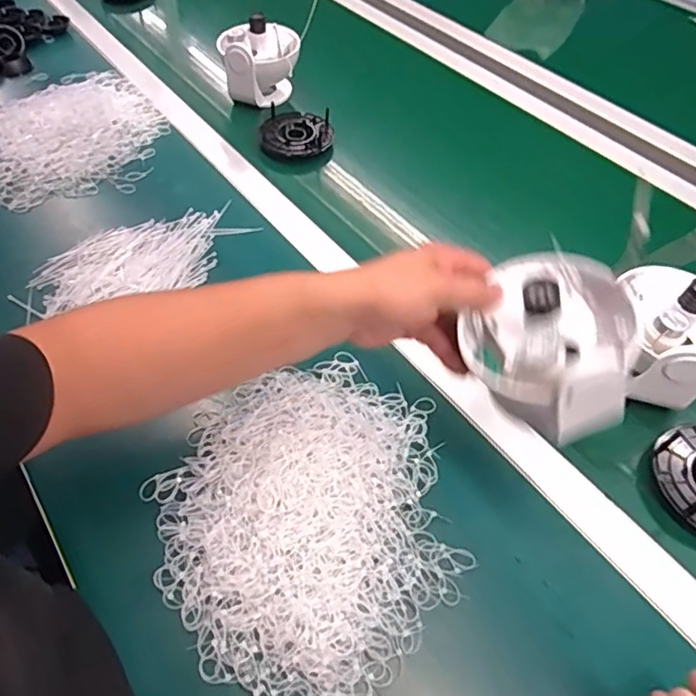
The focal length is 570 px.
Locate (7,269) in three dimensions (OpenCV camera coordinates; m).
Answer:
(-0.378, -0.086, 0.598)

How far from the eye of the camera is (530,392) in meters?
0.39

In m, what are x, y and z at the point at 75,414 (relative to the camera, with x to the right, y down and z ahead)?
(-0.186, 0.045, 0.376)

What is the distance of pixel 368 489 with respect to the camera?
46.5cm

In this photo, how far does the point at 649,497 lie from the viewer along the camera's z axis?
0.51 m

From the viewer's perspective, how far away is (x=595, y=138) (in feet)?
2.79

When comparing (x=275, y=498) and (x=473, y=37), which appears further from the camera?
(x=473, y=37)

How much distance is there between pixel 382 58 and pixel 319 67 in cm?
10.3

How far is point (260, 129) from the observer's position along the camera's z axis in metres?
0.78

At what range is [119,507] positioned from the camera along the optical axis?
0.46 metres

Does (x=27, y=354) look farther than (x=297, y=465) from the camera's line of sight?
No

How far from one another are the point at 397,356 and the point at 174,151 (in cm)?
42.1

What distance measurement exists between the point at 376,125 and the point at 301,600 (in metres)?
0.70

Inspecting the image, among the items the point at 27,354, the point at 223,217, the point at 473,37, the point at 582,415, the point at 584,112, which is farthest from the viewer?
the point at 473,37

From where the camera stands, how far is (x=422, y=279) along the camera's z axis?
407 millimetres

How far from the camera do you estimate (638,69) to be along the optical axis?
1112 mm

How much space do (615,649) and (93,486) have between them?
1.350 ft

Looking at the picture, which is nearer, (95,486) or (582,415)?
(582,415)

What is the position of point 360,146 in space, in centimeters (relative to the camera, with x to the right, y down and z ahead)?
(1.7, -31.8, 88.2)

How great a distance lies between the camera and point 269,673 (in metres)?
0.40

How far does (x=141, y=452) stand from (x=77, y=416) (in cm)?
12.4

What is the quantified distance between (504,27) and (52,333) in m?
1.12

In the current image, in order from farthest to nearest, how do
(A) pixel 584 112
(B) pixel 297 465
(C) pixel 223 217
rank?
1. (A) pixel 584 112
2. (C) pixel 223 217
3. (B) pixel 297 465
